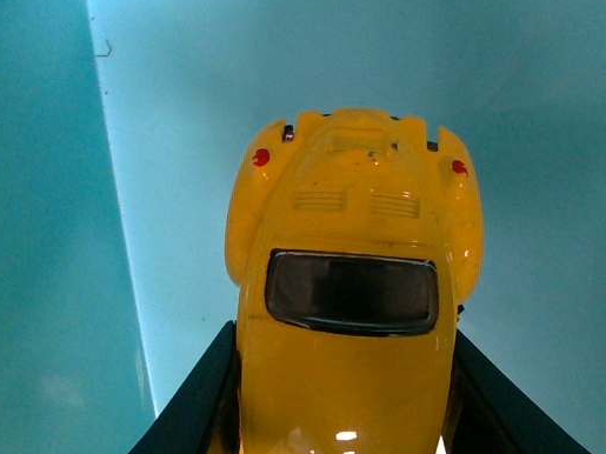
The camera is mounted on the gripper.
So how much further back is the spot at pixel <95, 94> than the spot at pixel <225, 433>, then?
Around 10.3 centimeters deeper.
So how much further back is the spot at pixel <593, 275> than the spot at pixel <411, 293>, then?
Around 8.1 centimeters deeper.
So how much further back is the spot at pixel <175, 121> than the spot at pixel <374, 271>, then?
Around 10.3 centimeters deeper.
So how much further back is the spot at pixel <159, 78> than the yellow beetle toy at <350, 289>, then?
Around 10.2 centimeters deeper.
